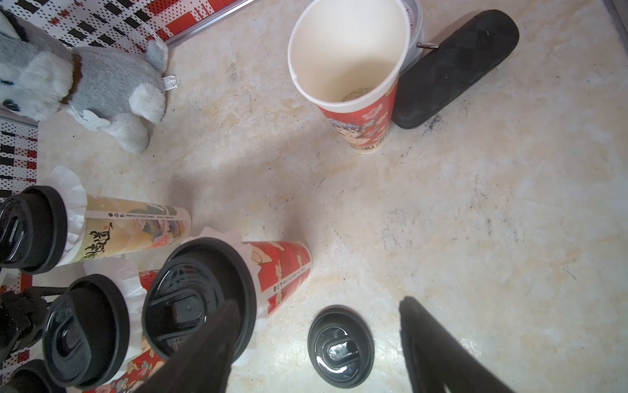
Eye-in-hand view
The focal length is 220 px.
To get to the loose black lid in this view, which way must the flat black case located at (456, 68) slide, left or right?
Left.
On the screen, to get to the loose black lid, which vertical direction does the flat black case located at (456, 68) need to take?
Down.
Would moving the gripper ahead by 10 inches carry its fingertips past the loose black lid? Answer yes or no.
Yes.
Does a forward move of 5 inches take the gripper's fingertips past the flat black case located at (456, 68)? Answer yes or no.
No.
